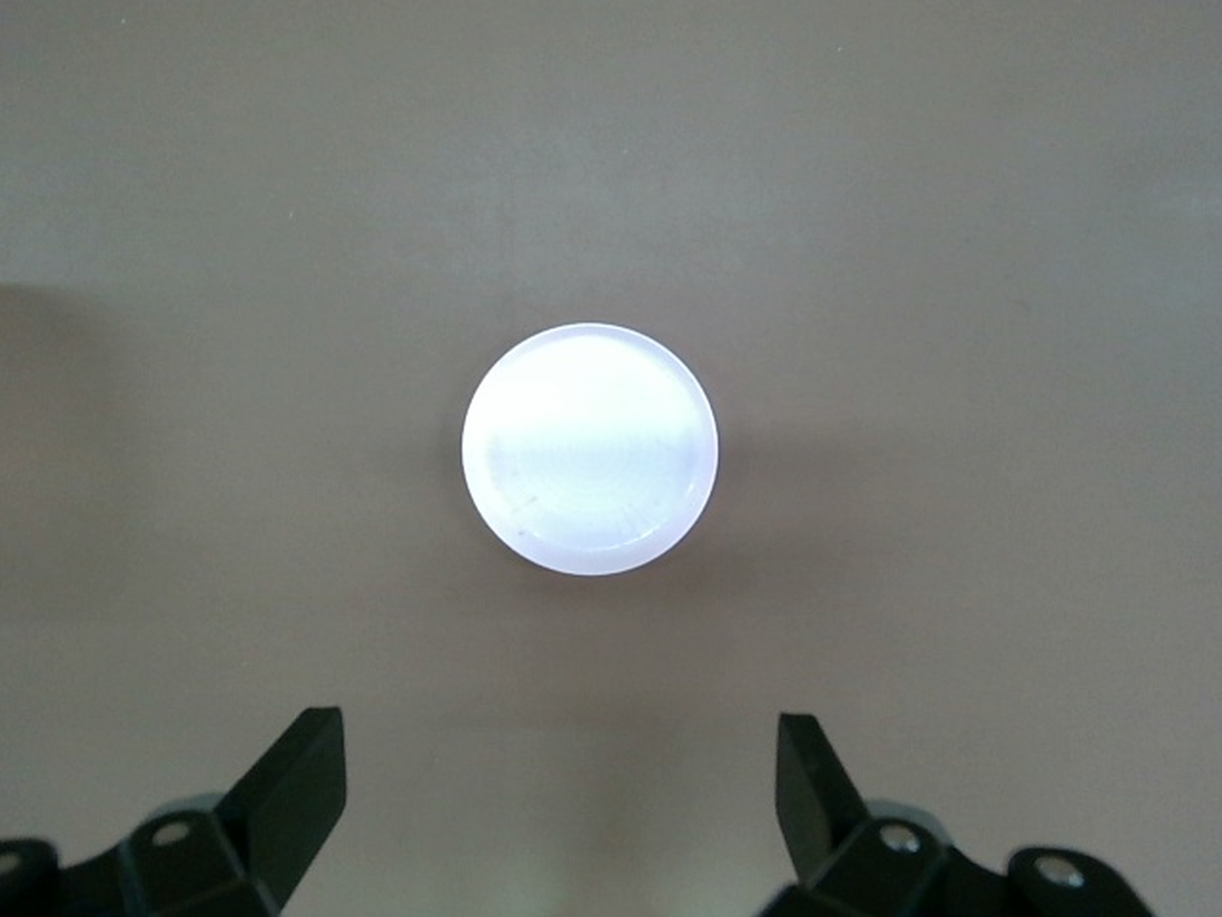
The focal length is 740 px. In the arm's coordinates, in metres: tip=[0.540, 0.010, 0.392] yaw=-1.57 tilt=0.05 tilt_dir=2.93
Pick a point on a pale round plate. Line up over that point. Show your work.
Pale round plate: at (592, 430)
Going straight down, the gripper lands at: (601, 454)
Offset right in the picture ≈ -0.006 m
Offset up in the picture ≈ 0.018 m
Picture right, in the arm's axes = (cos(yaw), sin(yaw)) = (cos(-1.57), sin(-1.57)) = (0.001, -1.000)
Picture up, in the arm's axes = (-sin(yaw), cos(yaw)) = (1.000, 0.001)
Move = offset right * picture right + offset up * picture up = -0.006 * (0.001, -1.000) + 0.018 * (1.000, 0.001) = (0.018, 0.006) m
Target = tip + move = (0.540, 0.010) + (0.018, 0.006) = (0.558, 0.016) m
Length of the move = sqrt(0.018^2 + 0.006^2) = 0.019 m
Already lined up (within 0.02 m)? 0.019 < 0.02, so yes
